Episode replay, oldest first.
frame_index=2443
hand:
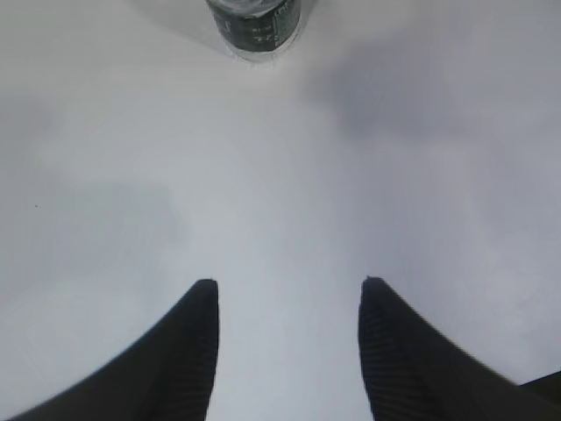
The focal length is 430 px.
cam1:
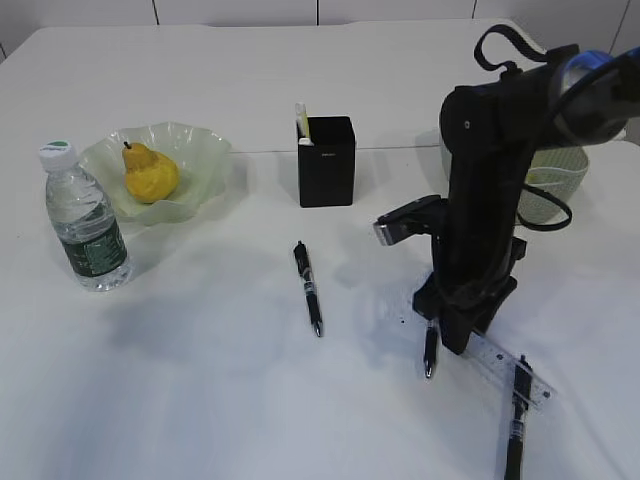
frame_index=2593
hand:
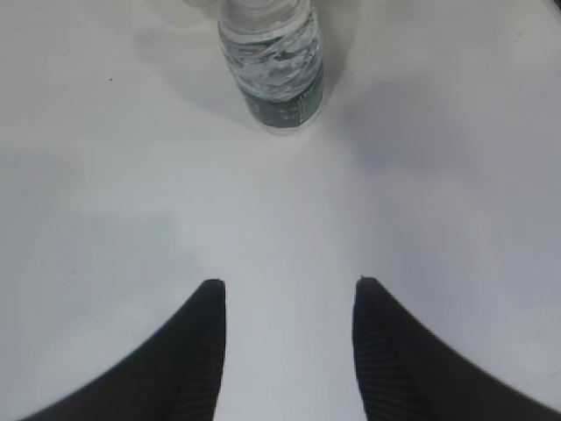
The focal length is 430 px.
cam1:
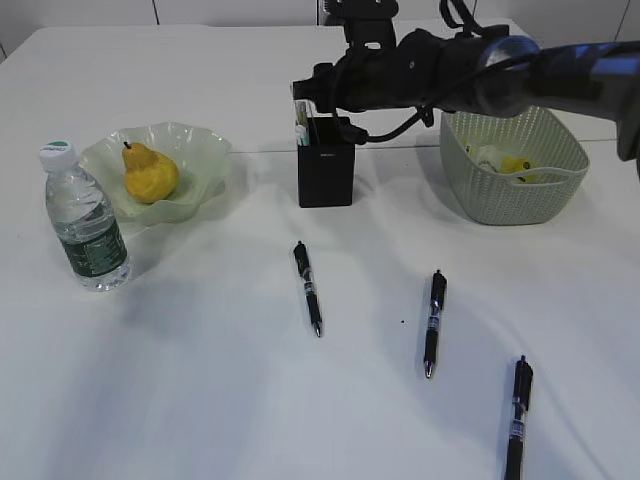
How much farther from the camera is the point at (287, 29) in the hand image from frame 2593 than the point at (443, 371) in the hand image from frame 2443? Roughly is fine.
14 centimeters.

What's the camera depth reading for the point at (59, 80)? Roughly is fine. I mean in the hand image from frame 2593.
38 centimeters.

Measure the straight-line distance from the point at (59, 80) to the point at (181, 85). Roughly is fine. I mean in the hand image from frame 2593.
11 centimeters.

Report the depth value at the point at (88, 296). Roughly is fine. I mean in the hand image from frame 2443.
32 centimeters.

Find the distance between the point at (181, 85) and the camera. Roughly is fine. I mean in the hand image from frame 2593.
36 centimeters.

